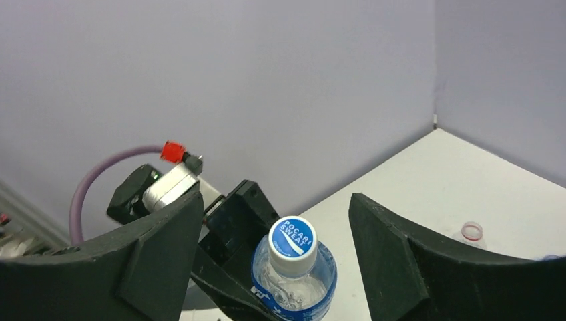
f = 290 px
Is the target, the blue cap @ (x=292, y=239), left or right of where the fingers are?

Right.

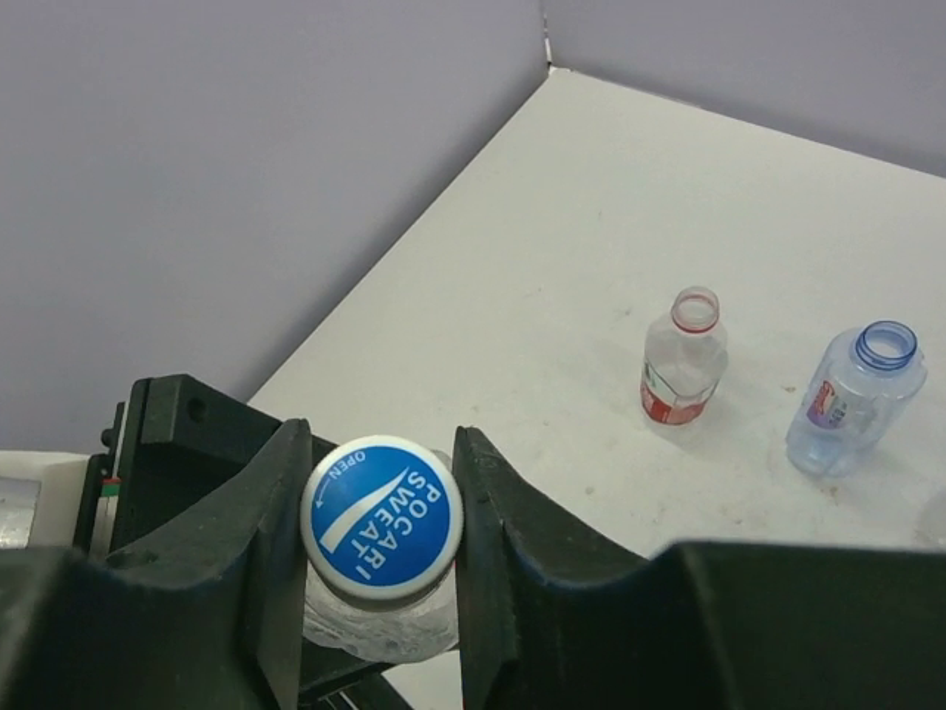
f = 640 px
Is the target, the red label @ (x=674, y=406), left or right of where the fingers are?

Right.

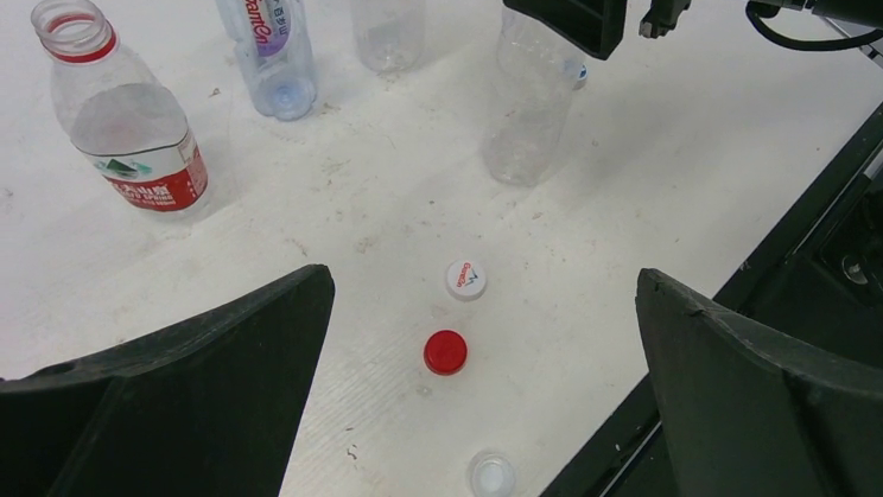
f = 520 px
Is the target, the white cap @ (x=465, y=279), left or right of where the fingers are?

Left.

